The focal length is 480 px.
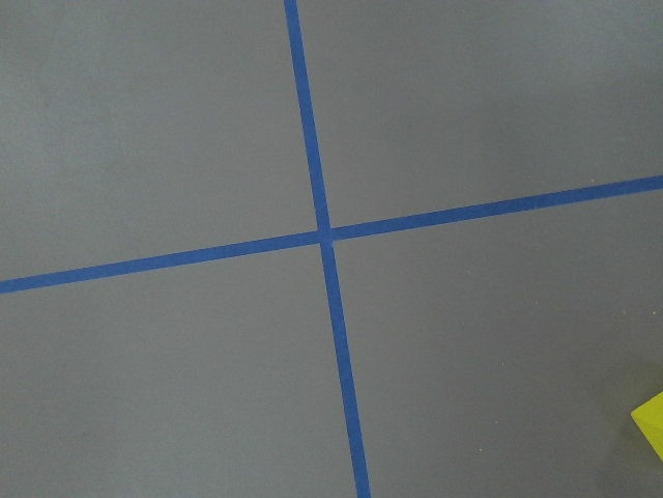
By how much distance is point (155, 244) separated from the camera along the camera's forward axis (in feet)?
1.245

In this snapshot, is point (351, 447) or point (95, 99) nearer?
point (351, 447)

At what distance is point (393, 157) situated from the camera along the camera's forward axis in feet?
1.213

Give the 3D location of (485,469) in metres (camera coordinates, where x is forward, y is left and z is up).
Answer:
(0.346, -0.111, -0.157)

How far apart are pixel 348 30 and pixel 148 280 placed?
252 mm

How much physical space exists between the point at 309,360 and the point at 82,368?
17.9 centimetres

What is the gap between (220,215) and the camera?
0.377m

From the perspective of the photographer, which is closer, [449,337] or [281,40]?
[449,337]

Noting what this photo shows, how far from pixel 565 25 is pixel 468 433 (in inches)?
12.42

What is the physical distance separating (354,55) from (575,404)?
1.012ft

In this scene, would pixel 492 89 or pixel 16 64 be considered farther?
pixel 16 64

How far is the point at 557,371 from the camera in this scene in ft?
1.140

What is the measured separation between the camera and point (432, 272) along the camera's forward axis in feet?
1.183

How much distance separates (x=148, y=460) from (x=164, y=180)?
21.7 centimetres

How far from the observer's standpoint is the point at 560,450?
34.3cm

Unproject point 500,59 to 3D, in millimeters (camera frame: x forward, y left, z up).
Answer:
(369, -130, 147)

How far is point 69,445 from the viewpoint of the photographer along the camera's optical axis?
1.223ft

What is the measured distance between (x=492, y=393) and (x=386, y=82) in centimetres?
24.8

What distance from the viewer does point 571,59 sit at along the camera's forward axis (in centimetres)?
36.5

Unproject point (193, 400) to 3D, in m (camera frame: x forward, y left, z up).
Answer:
(0.367, 0.106, -0.114)

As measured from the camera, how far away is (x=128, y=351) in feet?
1.229
